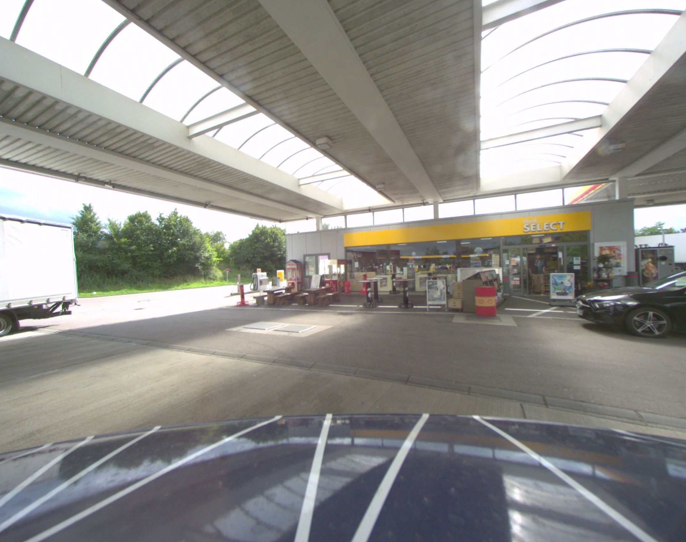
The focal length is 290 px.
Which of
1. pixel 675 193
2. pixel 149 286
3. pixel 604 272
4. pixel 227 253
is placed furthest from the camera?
pixel 227 253

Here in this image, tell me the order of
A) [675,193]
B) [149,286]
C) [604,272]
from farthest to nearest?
1. [149,286]
2. [675,193]
3. [604,272]

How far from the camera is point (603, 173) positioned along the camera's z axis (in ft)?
37.8

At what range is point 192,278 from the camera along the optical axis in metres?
32.2

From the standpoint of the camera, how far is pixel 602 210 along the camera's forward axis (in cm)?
1242

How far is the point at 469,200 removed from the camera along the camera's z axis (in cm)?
1480

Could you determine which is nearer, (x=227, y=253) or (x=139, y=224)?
(x=139, y=224)

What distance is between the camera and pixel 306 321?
9955 mm

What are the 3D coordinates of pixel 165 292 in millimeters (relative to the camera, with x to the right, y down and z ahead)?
(-16121, 1979, 25012)

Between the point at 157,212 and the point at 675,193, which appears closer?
the point at 675,193

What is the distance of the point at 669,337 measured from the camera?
20.2 ft

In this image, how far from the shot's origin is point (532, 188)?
44.0 feet

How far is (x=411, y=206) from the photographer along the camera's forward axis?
16.1 m

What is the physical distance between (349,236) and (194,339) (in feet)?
37.3

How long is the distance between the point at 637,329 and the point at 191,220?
3717cm

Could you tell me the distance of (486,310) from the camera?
8.87m

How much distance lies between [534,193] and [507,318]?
25.3ft

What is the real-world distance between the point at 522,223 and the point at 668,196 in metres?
10.3

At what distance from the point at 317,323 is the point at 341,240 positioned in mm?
8761

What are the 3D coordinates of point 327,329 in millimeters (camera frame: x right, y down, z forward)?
(-484, 1715, 8432)

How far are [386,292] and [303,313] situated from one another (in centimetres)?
625

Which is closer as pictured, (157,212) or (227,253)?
(157,212)

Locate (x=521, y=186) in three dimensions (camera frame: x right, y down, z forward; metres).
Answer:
(7.85, -3.74, 13.04)
